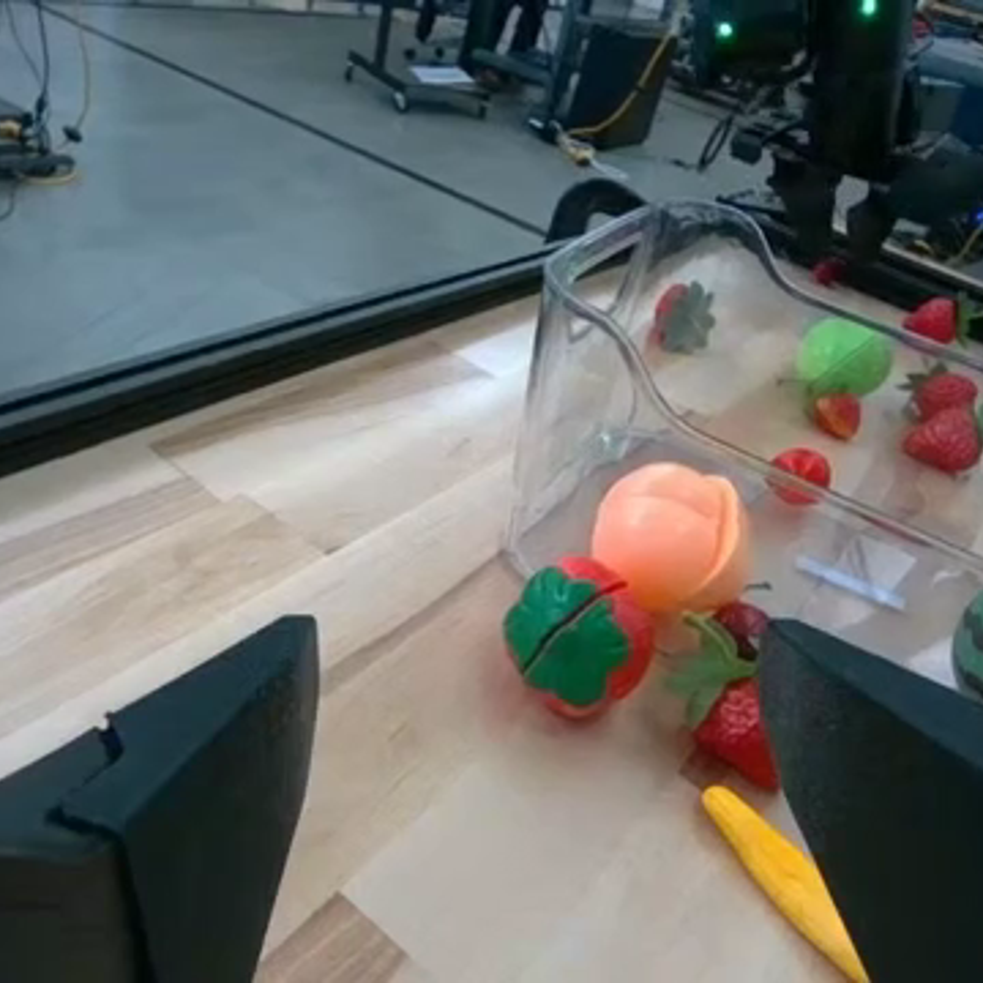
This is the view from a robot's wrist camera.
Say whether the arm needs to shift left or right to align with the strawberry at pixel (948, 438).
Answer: Going by the photo, right.
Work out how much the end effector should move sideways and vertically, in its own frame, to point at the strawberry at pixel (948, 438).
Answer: It's 23.2 cm right and 6.4 cm down in the gripper's frame.
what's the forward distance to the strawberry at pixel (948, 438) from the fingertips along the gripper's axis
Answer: Around 32.7 cm to go.
